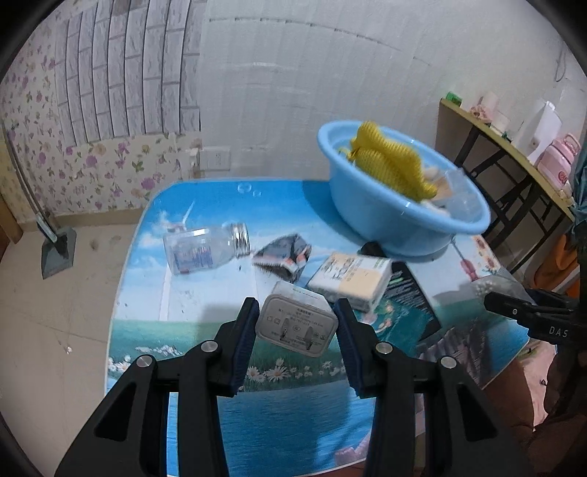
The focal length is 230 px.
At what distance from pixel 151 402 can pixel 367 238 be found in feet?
0.832

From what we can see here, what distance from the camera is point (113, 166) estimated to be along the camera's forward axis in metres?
0.652

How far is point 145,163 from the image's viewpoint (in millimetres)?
692

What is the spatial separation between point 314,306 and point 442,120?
1.014 m

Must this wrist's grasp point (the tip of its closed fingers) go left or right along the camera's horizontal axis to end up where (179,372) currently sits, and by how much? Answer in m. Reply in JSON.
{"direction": "left", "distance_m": 0.040}

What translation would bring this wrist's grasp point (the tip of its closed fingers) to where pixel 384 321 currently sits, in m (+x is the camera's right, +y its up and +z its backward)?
(0.076, -0.029, -0.041)

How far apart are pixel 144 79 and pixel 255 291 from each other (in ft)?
2.499

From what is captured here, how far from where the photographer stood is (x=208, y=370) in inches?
2.53

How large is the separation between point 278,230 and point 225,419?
20.1 cm

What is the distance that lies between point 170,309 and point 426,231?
0.258 m

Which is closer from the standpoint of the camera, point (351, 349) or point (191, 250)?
point (351, 349)

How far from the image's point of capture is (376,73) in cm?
55.6

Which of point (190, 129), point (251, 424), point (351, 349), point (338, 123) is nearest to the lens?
point (351, 349)

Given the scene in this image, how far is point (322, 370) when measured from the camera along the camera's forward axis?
0.534ft

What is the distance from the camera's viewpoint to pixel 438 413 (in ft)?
0.142

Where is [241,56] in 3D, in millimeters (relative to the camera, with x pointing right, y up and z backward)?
(-158, 558, -479)

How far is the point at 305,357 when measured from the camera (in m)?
0.169

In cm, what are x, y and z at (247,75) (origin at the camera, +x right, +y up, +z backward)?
(-14.6, 51.7, -53.4)

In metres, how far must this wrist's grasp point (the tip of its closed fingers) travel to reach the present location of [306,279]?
0.090

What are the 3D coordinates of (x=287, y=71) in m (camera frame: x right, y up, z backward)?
(-0.023, 0.533, -0.541)

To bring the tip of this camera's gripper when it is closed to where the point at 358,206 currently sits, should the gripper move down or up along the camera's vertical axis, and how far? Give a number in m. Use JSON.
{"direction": "up", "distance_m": 0.076}

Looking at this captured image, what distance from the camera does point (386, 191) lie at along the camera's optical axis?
17.6 centimetres

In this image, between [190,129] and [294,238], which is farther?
[190,129]

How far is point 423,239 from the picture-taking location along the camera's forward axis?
0.215 metres

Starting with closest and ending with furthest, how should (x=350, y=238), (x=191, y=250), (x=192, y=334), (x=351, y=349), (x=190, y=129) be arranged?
(x=351, y=349)
(x=192, y=334)
(x=191, y=250)
(x=350, y=238)
(x=190, y=129)

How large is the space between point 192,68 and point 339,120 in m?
0.527
